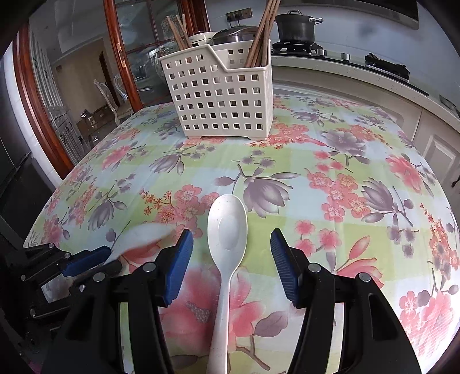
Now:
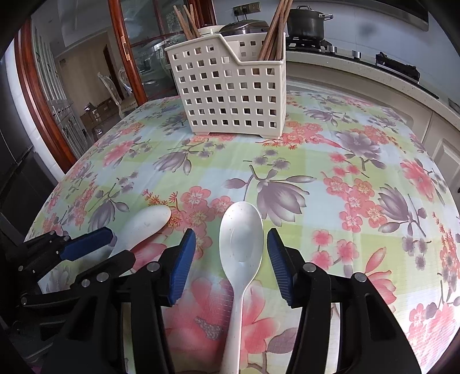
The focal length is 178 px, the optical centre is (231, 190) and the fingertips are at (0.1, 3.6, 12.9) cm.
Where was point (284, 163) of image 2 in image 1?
[270, 161]
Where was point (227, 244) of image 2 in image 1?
[215, 234]
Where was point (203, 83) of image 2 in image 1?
[194, 90]
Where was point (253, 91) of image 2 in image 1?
[239, 96]
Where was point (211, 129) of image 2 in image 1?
[203, 132]
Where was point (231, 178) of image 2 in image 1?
[220, 176]
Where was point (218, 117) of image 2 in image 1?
[208, 121]
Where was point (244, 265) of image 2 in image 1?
[230, 252]
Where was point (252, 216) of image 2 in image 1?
[237, 207]
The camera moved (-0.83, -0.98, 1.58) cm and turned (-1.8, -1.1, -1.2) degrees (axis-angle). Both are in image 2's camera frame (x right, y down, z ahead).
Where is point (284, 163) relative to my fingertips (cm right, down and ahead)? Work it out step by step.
Same point in image 1: (270, 161)
Lens distortion: too large to triangulate
Depth ≈ 20.0 cm
Right of the camera ≈ 6.3 cm
Down from the camera ≈ -3.2 cm
Offset = (right, down, depth) − fingertips = (6.3, -3.2, 20.0) − (0.1, 3.6, 12.9) = (6.2, -6.8, 7.1) cm
Is that point where the fingertips would close? no
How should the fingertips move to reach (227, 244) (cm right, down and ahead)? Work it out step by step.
Same point in image 1: (215, 234)
Lens distortion: too large to triangulate
Depth ≈ 12.5 cm
Right of the camera ≈ -0.3 cm
Down from the camera ≈ 4.0 cm
Offset = (right, down, depth) − fingertips = (-0.3, 4.0, 12.5) − (0.1, 3.6, 12.9) = (-0.4, 0.4, -0.4) cm
Is that point where the fingertips would close? yes
